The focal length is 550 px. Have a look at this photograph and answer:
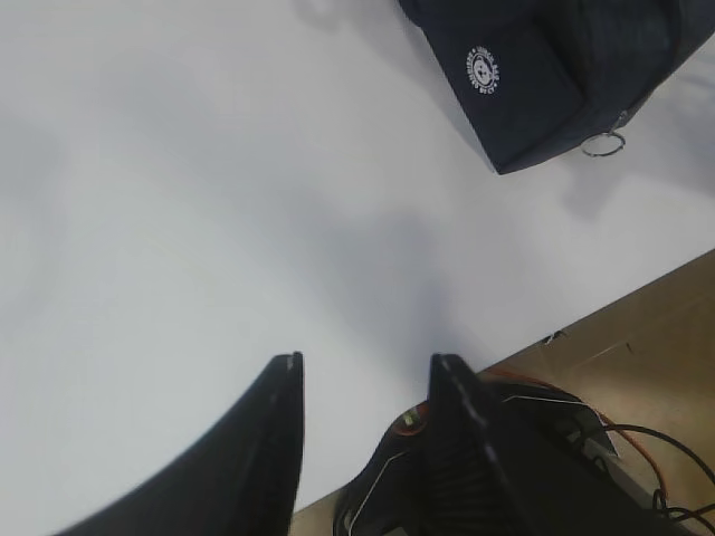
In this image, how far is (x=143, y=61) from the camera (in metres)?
0.411

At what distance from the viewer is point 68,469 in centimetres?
35.6

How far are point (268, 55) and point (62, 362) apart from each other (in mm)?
264

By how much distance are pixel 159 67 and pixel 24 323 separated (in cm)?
20.4

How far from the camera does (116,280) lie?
0.379m

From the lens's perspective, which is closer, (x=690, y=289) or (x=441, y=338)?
(x=441, y=338)

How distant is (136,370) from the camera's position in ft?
1.214

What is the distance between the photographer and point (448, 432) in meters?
0.100

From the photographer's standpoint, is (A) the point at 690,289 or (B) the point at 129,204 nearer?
(B) the point at 129,204

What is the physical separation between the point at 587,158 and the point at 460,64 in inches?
5.30

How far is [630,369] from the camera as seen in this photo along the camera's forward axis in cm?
113.2

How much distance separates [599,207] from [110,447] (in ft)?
1.268

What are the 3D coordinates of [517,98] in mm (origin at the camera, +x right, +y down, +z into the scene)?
(95, -93, 336)

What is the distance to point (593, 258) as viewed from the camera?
16.31 inches

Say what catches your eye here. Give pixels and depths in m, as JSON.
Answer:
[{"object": "bag", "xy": [536, 78], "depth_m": 0.311}]

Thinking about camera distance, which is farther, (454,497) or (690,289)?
(690,289)

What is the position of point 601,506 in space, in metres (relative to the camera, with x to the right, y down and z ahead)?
(0.029, 0.030, 0.066)

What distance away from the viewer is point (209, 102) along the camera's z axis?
1.347 feet
